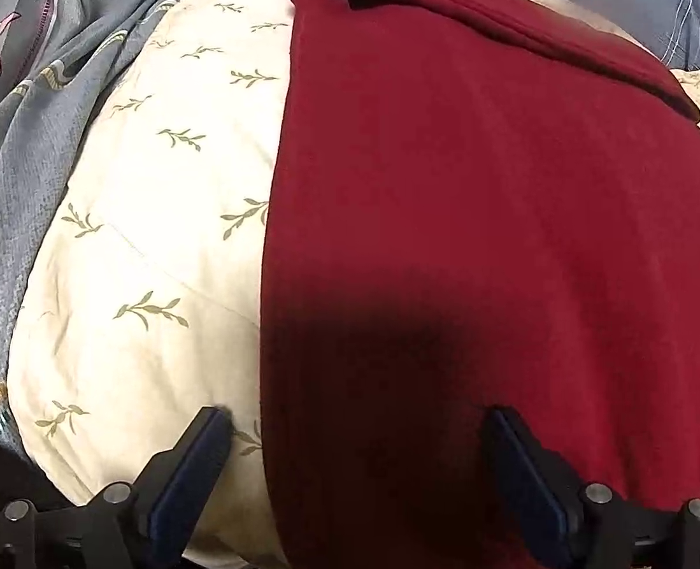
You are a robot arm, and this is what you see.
Input: How far is the dark red garment located at <505, 234> to the cream leaf-print pillow located at <148, 222>?
Output: 5 in
Input: The cream leaf-print pillow located at <148, 222> closer than 8 in to the lens? Answer yes or no.
Output: Yes
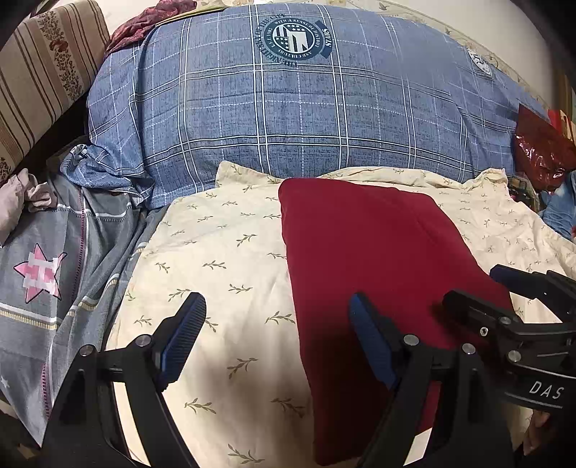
Input: How far is the cream pillow located at <223, 252> to pixel <386, 177>?
Output: 13 in
Input: The cream pillow located at <223, 252> closer than 7 in to the lens? Answer yes or no.
Output: No
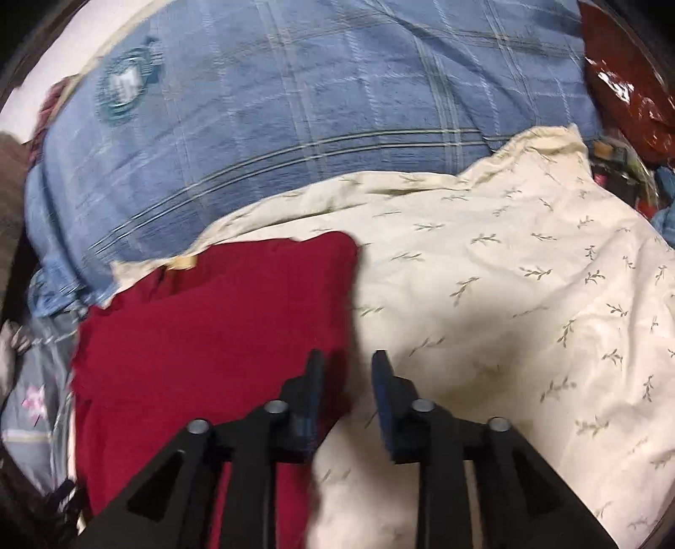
Input: How far is the red garment located at <211, 338> to pixel <419, 139>?
Output: 11 in
Input: Pixel <234, 383> closer than 10 in to the lens? Answer yes or no.
Output: Yes
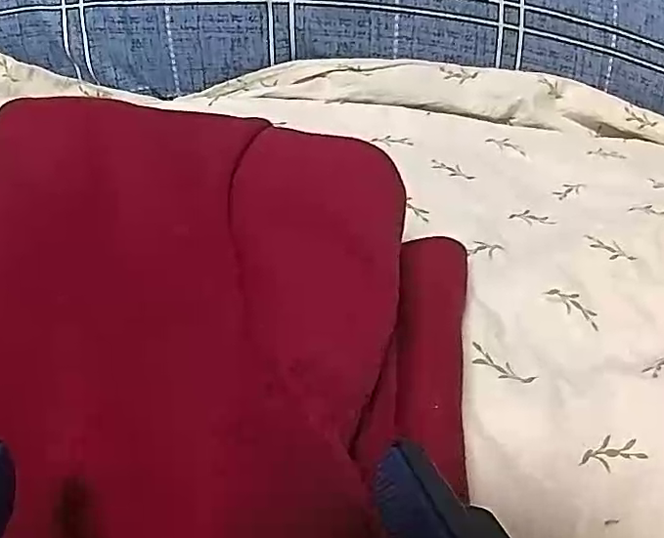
Input: How far is pixel <348, 74> to the dark red cloth located at <141, 360>?
Output: 11 in
Input: The dark red cloth located at <141, 360> closer than 10 in to the lens? Answer yes or no.
Output: Yes
